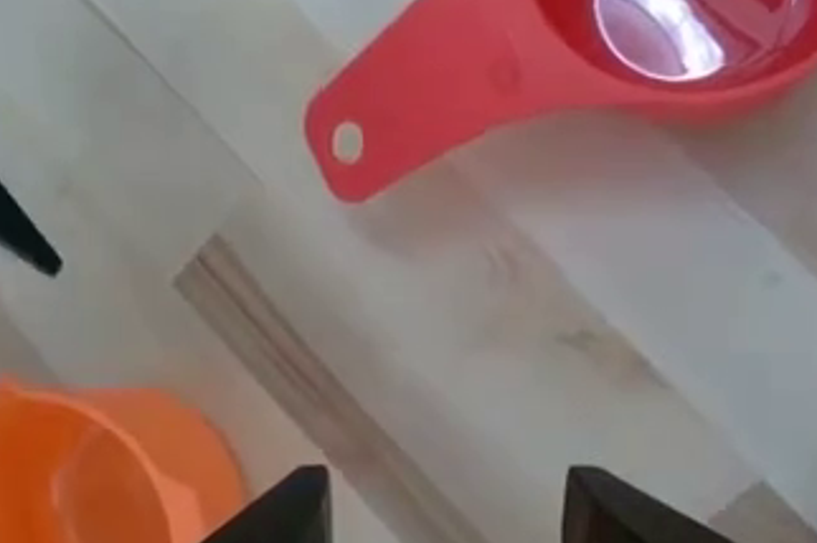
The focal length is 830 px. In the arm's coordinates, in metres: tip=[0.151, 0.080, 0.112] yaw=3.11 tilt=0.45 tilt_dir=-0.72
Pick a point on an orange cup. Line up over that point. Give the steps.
Orange cup: pixel (72, 488)
Going straight down, the gripper lands at: (573, 400)
Error right in the image ≈ -0.159 m
Error up in the image ≈ -0.035 m
Image right, in the arm's axes = (cos(yaw), sin(yaw)) = (cos(3.11), sin(3.11)) = (-1.000, 0.032)
Image up, in the arm's axes = (-sin(yaw), cos(yaw)) = (-0.032, -1.000)
Move = error right * image right + error up * image up = -0.159 * (-1.000, 0.032) + (-0.035) * (-0.032, -1.000) = (0.160, 0.030) m
Goal = tip + move = (0.151, 0.080) + (0.160, 0.030) = (0.311, 0.110) m
Distance to move = sqrt(0.160^2 + 0.030^2) = 0.163 m
Lined up before moving (within 0.02 m)? 0.163 >= 0.02, so no
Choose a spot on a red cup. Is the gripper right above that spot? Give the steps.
Red cup: pixel (658, 6)
Going straight down, the gripper lands at: (573, 400)
Error right in the image ≈ 0.020 m
Error up in the image ≈ 0.102 m
Image right, in the arm's axes = (cos(yaw), sin(yaw)) = (cos(3.11), sin(3.11)) = (-1.000, 0.032)
Image up, in the arm's axes = (-sin(yaw), cos(yaw)) = (-0.032, -1.000)
Move = error right * image right + error up * image up = 0.020 * (-1.000, 0.032) + 0.102 * (-0.032, -1.000) = (-0.023, -0.101) m
Goal = tip + move = (0.151, 0.080) + (-0.023, -0.101) = (0.128, -0.021) m
Distance to move = sqrt((-0.023)^2 + (-0.101)^2) = 0.104 m
Lined up (within 0.02 m)? 0.104 >= 0.02, so no
